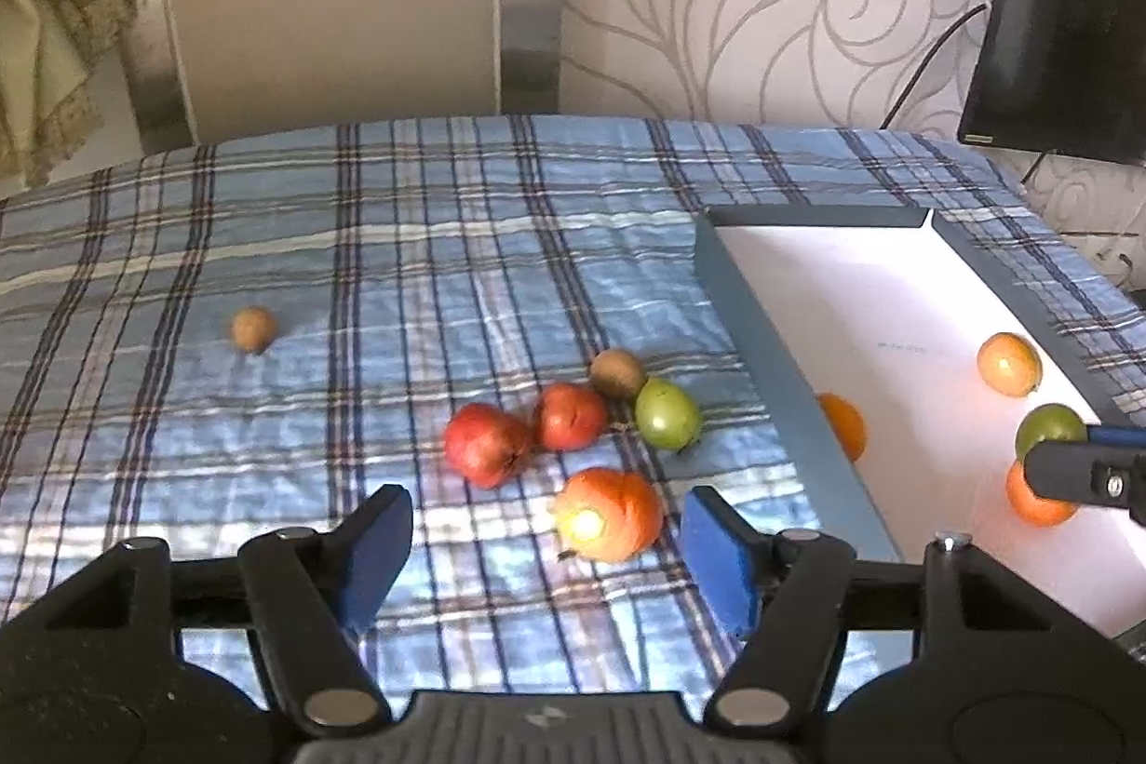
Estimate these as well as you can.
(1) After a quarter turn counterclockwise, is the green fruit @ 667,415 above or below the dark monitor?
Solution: below
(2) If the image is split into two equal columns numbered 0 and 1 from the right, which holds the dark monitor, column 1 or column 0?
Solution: column 0
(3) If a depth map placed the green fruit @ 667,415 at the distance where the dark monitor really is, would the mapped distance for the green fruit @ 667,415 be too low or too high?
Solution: too high
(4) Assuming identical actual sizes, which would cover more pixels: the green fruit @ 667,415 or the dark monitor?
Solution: the green fruit
